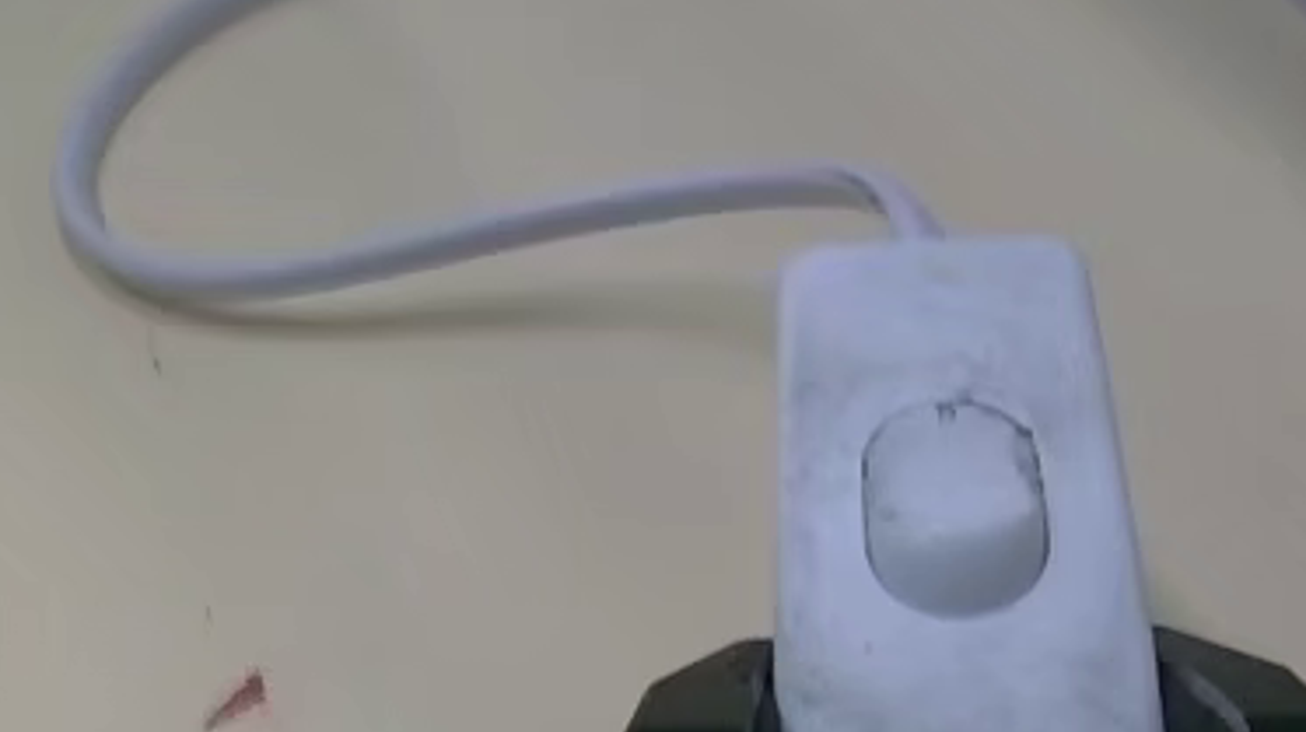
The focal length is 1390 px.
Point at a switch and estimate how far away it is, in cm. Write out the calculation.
Position in the image: (961, 586)
Edge pixels: (863, 514), (1041, 498)
Size in pixels = sqrt((1041 - 863)^2 + (514 - 498)^2) = 179 px
True size: about 1.1 cm
Distance = focal length * true size / size in pixels = 1390 * 1.1 / 179 = 8.5 cm
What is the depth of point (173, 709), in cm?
14.0
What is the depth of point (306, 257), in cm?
16.7
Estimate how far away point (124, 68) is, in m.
0.188
